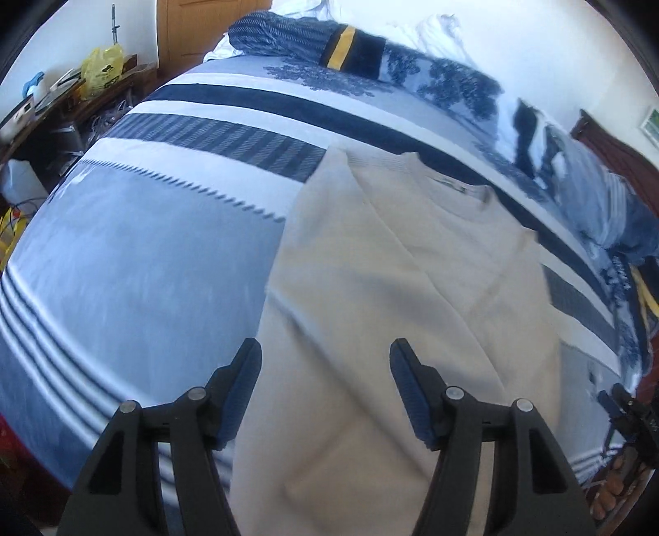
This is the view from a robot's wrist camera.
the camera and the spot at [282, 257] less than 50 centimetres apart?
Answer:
yep
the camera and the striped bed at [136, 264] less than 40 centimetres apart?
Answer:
yep
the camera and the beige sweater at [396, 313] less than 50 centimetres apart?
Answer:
yep
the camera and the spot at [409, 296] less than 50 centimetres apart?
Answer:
yep
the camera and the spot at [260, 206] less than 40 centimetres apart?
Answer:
yep
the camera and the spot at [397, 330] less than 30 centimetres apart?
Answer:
yep
